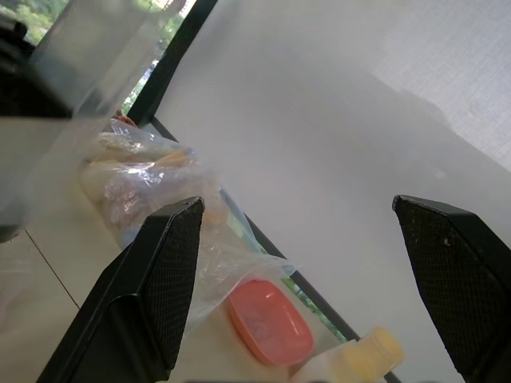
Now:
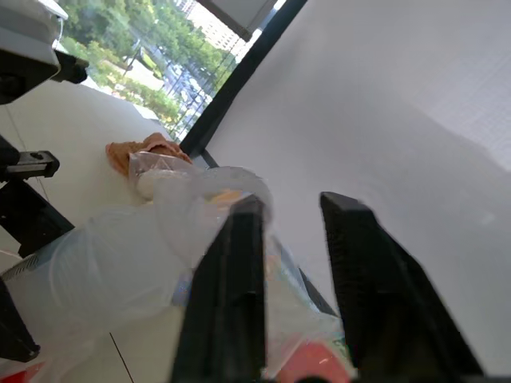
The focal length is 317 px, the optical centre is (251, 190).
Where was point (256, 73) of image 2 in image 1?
[200, 35]
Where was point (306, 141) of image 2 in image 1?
[253, 102]
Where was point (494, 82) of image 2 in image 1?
[419, 35]
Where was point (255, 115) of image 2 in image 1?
[202, 78]
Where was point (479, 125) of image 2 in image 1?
[407, 76]
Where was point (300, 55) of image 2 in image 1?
[242, 14]
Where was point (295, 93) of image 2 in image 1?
[240, 54]
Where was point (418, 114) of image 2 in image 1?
[354, 69]
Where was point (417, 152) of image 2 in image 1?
[355, 105]
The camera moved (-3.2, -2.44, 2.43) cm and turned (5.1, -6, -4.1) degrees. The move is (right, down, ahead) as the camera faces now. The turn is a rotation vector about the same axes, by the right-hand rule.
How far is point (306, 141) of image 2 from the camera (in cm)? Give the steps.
Match in image 1: (253, 102)
Lens distortion: small
Corrected for the turn = (253, 102) rotated by (-5.1, 6, 4.1) degrees = (291, 133)
Shift in x = 291 - 306 = -15 px
Pixels from centre = 291 - 251 = 40 px
Depth = (focal length * move right - pixels from centre * move ahead) / shift = (317 * (-3.2) - 40 * 2.43) / (-15) = (-1014.4 - 97.2) / (-15) = -1111.6 / (-15) = 74.1 cm
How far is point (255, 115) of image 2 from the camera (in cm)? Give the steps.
Match in image 1: (202, 78)
Lens distortion: small
Corrected for the turn = (202, 78) rotated by (-5.1, 6, 4.1) degrees = (243, 108)
Shift in x = 243 - 255 = -12 px
Pixels from centre = 243 - 251 = -8 px
Depth = (focal length * move right - pixels from centre * move ahead) / shift = (317 * (-3.2) - (-8) * 2.43) / (-12) = (-1014.4 - (-19.44)) / (-12) = -994.96 / (-12) = 82.9 cm
